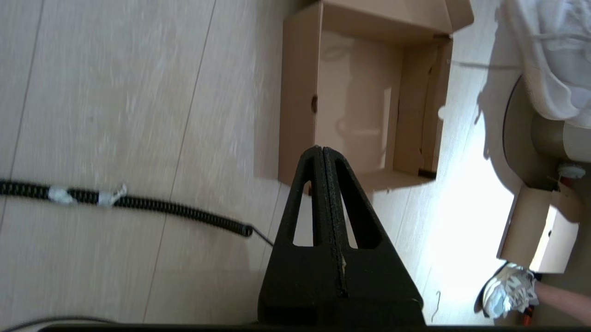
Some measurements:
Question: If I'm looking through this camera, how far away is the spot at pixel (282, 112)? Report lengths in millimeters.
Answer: 570 millimeters

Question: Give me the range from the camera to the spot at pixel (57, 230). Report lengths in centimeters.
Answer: 43.5 centimeters

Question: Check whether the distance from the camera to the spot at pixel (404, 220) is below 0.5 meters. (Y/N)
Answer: N

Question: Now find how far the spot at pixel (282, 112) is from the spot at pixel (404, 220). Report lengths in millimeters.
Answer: 489 millimeters

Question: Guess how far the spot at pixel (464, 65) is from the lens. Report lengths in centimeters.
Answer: 85.1 centimeters

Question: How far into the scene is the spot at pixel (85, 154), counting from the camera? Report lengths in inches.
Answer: 17.1 inches

